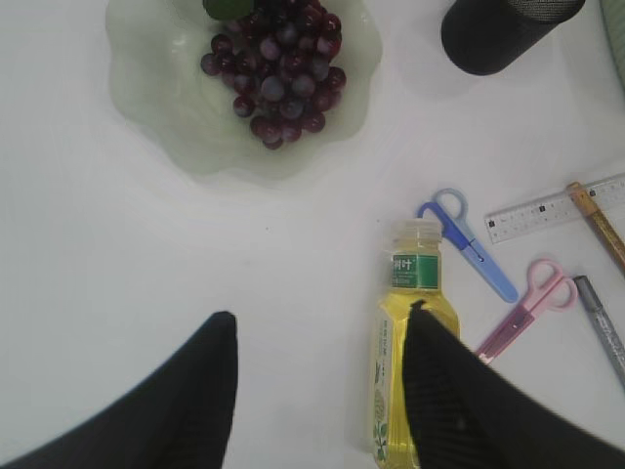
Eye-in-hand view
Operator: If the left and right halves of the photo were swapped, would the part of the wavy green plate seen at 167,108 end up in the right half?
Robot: yes
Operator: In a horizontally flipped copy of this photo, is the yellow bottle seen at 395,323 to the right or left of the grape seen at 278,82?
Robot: left
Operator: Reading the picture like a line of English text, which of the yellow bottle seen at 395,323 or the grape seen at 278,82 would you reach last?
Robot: the yellow bottle
